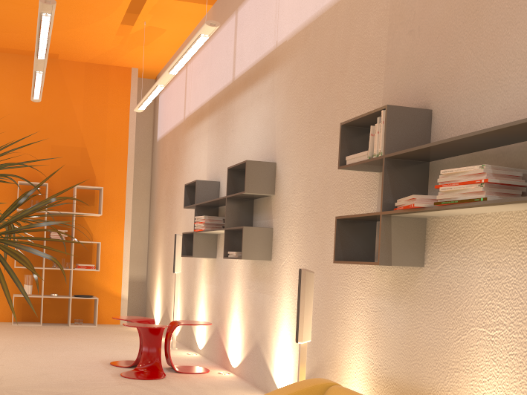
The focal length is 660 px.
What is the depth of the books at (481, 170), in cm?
269.0
